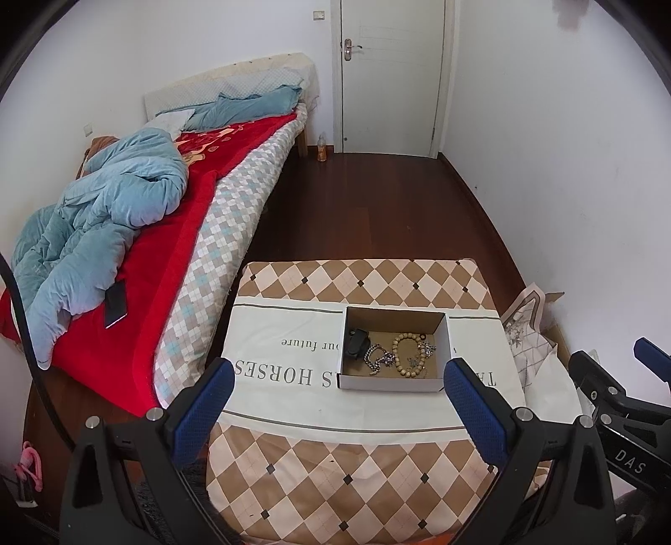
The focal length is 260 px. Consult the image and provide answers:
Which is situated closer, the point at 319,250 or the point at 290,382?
the point at 290,382

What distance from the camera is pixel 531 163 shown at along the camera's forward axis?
0.841m

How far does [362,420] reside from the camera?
36.7 centimetres

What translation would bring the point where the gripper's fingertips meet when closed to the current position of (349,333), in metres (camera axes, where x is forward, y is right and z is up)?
(0.331, 0.022, -0.054)

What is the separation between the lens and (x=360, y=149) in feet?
6.629

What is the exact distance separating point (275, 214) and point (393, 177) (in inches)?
36.30

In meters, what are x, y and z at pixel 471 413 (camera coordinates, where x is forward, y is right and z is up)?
(0.082, 0.052, -0.050)

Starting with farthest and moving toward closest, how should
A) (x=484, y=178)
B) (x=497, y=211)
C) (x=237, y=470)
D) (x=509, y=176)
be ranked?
(x=484, y=178)
(x=497, y=211)
(x=509, y=176)
(x=237, y=470)

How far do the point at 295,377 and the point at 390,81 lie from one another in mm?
2116

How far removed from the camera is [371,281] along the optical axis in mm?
548

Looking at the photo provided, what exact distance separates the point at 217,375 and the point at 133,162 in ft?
3.037

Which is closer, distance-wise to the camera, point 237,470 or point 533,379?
point 237,470

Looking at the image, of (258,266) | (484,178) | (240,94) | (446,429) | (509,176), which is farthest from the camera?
(240,94)

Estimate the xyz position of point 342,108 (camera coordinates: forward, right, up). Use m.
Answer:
(1.725, 0.042, 1.420)

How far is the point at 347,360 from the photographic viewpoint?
0.433 m

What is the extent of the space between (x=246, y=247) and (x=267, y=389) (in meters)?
0.435

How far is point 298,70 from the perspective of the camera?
1.380 metres

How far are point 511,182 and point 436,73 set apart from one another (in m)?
1.192

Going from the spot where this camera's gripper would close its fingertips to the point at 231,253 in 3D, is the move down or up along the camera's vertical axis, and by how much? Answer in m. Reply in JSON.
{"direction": "up", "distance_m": 0.115}

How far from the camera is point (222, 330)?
57.4cm

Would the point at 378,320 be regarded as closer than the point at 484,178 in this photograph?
Yes

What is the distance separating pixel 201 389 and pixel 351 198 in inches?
62.78

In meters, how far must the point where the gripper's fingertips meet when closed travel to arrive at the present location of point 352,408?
0.301

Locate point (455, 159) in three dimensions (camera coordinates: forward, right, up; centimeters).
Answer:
(170.6, 93.1, 98.6)

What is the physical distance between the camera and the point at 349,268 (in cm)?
57.2

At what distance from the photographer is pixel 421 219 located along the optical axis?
143.1 centimetres

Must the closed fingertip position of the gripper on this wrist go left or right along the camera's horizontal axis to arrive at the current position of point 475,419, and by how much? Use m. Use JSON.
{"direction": "right", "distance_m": 0.052}
